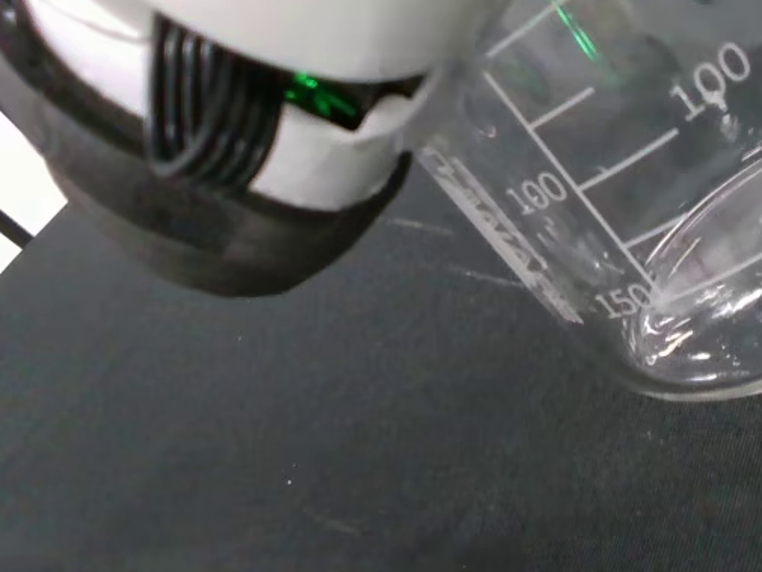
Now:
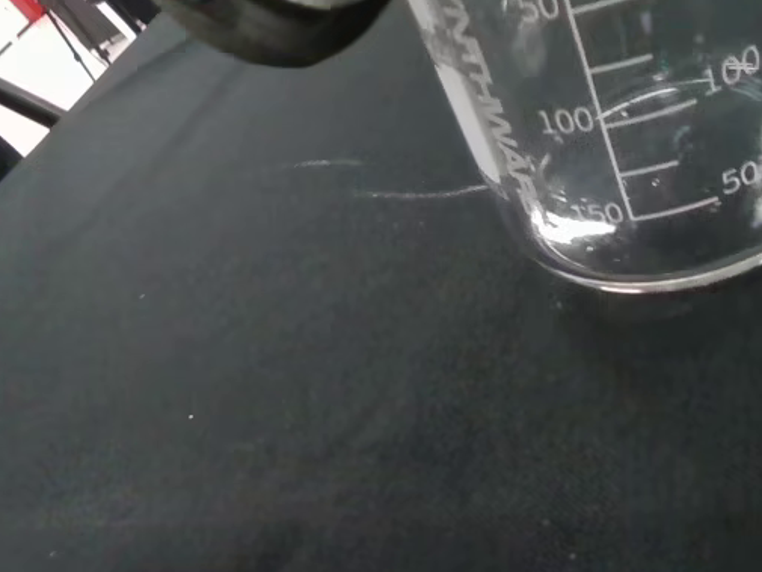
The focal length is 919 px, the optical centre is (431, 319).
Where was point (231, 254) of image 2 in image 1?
[325, 310]
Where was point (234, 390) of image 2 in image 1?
[331, 462]
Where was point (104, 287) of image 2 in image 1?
[202, 323]
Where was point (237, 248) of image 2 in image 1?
[331, 305]
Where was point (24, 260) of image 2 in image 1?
[121, 276]
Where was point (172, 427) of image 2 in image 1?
[272, 492]
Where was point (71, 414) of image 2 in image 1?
[174, 457]
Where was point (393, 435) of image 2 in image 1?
[485, 544]
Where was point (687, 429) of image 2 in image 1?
out of view
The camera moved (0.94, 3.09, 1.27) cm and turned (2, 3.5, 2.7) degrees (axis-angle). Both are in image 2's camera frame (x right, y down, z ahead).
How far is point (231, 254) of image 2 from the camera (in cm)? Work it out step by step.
Same point in image 1: (325, 310)
Lens distortion: small
Without the rotation = (325, 310) rotated by (-2, -3.5, -2.7) degrees = (268, 349)
Disparity in y = 349 - 254 = 95 px
Pixels from centre = 349 - 319 = 30 px
Depth = (focal length * move down - pixels from centre * move ahead) / disparity = (919 * 3.09 - 30 * 1.27) / 95 = (2839.71 - 38.1) / 95 = 2801.61 / 95 = 29.5 cm
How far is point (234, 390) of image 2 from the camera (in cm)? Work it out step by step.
Same point in image 1: (331, 462)
Lens distortion: small
Without the rotation = (331, 462) rotated by (-2, -3.5, -2.7) degrees = (281, 502)
Disparity in y = 502 - 390 = 112 px
Pixels from centre = 502 - 319 = 183 px
Depth = (focal length * move down - pixels from centre * move ahead) / disparity = (919 * 3.09 - 183 * 1.27) / 112 = (2839.71 - 232.41) / 112 = 2607.3 / 112 = 23.3 cm
